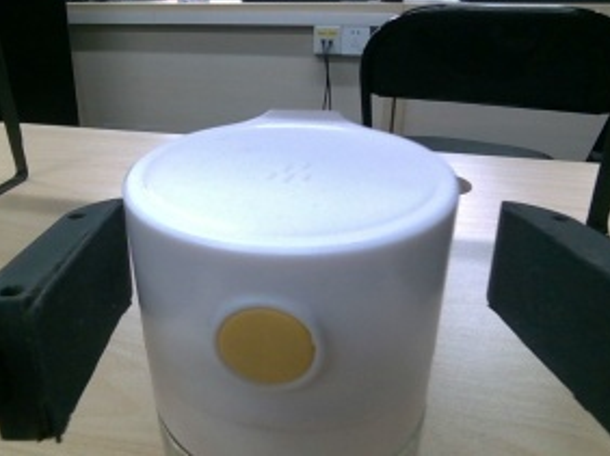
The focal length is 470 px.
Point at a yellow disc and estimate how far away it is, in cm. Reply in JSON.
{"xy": [267, 346], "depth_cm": 6.7}
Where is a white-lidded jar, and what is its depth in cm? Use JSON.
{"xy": [293, 204], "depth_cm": 7.3}
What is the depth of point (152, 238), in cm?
7.0
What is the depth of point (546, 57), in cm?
73.2
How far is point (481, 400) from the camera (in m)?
0.197
